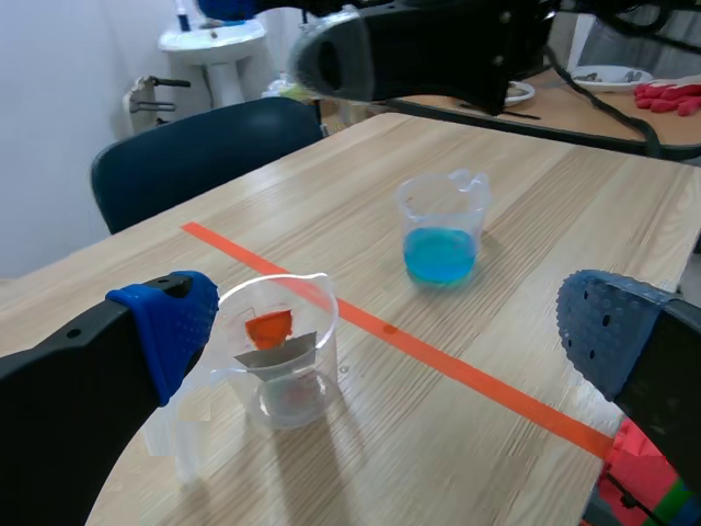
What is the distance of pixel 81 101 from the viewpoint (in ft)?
6.554

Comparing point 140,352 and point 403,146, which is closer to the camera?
point 140,352

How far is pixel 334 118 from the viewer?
2431 millimetres

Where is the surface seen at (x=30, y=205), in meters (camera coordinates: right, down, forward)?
(-1.426, -0.294, 1.879)

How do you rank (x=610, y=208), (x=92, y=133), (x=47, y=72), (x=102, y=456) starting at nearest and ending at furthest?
1. (x=102, y=456)
2. (x=610, y=208)
3. (x=47, y=72)
4. (x=92, y=133)

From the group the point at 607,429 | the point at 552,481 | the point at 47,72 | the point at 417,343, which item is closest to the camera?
the point at 552,481

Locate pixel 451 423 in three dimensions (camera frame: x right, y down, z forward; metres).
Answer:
(0.072, 0.111, 0.314)

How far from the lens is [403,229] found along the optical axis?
429 millimetres

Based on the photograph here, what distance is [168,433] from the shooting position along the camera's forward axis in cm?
32.6

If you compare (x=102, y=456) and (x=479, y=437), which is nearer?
(x=102, y=456)

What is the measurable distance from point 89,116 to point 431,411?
2.318 m

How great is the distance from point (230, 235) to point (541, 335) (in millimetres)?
386

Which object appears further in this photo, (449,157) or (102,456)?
(449,157)

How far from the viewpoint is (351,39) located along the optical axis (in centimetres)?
13.6

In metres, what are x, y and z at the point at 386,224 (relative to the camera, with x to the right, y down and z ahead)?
(0.041, -0.061, 0.548)

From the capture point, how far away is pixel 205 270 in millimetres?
497

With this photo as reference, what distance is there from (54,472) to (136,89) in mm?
2447

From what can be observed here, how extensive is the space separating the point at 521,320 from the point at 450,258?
0.290 ft

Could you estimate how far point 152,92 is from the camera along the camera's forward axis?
7.434 feet

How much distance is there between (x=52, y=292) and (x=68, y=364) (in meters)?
0.508

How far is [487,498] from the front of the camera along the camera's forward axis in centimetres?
26.9

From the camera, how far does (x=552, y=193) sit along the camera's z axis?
1.893ft

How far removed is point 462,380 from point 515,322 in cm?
8.7
